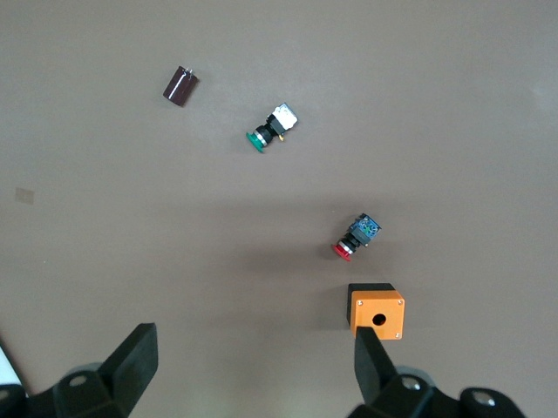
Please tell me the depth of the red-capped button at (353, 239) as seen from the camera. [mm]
That's 549 mm.
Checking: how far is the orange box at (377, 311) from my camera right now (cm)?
That's 53.1 cm.
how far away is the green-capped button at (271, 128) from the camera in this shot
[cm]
Depth: 51.0 cm.
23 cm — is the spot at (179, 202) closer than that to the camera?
Nope.
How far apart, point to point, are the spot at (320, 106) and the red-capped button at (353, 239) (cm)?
Somewhere around 21.9 cm.
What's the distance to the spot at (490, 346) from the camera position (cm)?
I'd say 61.1 cm.
